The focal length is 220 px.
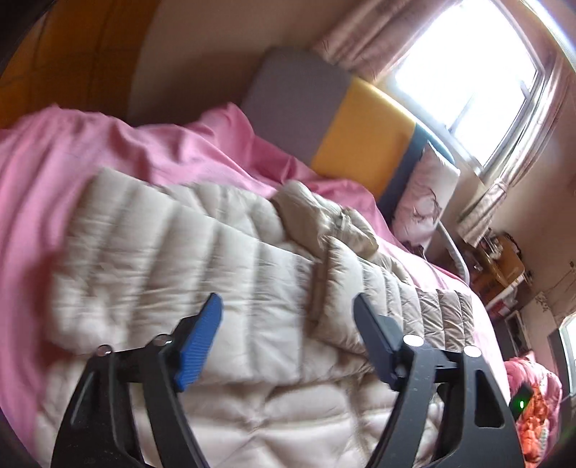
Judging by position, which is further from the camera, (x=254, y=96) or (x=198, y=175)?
(x=254, y=96)

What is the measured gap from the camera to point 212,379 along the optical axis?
12.3 cm

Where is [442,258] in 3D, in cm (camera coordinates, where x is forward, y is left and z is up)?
(162.7, -137.5, -15.8)

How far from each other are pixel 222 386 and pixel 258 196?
222 mm

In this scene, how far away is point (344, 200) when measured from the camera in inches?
33.26

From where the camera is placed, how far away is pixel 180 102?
37.49 inches

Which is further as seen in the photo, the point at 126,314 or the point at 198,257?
the point at 198,257

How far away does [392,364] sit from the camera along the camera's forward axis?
66 millimetres

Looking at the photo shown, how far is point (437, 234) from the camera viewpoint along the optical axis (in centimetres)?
136.7

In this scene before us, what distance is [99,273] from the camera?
11.6 cm

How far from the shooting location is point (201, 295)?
155 millimetres

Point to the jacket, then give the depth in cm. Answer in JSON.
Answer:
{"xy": [162, 260], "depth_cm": 15.0}

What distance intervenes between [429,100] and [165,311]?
1.57 metres

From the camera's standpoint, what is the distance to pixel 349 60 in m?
0.75

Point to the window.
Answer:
[464, 68]

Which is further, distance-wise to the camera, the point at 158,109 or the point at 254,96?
the point at 158,109

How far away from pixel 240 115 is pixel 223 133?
132 millimetres

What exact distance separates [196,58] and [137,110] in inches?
19.31

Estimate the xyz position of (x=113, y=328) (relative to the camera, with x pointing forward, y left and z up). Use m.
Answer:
(0.105, 0.115, -0.058)
